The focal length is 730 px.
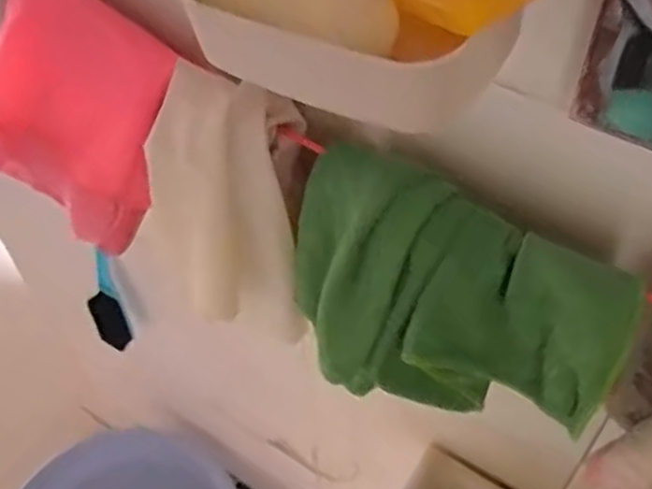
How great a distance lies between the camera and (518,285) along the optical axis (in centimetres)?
34.1

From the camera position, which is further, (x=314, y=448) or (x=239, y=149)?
(x=314, y=448)

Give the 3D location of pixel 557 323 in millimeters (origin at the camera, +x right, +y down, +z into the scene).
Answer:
(106, 36, 331)

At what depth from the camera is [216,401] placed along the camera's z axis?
1.003 metres

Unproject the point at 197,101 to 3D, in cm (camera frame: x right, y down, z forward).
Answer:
(-6.7, -7.5, 38.5)

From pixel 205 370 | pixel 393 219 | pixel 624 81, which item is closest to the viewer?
pixel 393 219

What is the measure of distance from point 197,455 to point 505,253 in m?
0.811

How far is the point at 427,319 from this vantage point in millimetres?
364

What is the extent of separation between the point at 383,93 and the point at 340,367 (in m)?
0.190

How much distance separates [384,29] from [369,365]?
0.203 m

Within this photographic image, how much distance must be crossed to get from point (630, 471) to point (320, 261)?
0.183 meters

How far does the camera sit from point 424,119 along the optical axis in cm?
25.3

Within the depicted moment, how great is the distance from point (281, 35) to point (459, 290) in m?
0.154

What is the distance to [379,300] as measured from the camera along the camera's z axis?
37.5cm

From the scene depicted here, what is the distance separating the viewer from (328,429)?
0.834m

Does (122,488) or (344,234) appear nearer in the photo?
(344,234)

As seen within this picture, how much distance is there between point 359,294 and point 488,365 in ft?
0.248

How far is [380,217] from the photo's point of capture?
356 millimetres

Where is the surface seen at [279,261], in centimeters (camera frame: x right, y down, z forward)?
(-2.7, 1.0, 42.4)

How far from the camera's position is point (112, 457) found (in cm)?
105.2

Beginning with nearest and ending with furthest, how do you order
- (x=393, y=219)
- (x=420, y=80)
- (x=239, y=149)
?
1. (x=420, y=80)
2. (x=393, y=219)
3. (x=239, y=149)

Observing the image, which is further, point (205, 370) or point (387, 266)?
point (205, 370)

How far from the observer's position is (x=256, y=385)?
97.9 centimetres
